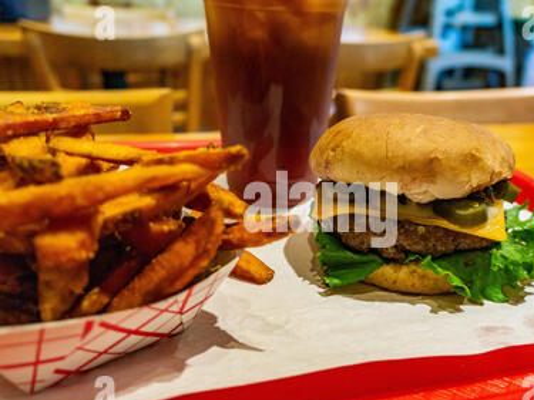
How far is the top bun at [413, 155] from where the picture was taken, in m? 0.404 meters
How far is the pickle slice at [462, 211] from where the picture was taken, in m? 0.411 meters
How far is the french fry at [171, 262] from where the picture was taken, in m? 0.313 meters
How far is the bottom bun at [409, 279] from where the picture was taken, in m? 0.415 meters
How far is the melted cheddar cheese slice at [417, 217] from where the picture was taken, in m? 0.415 meters
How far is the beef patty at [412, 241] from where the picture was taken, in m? 0.417 meters
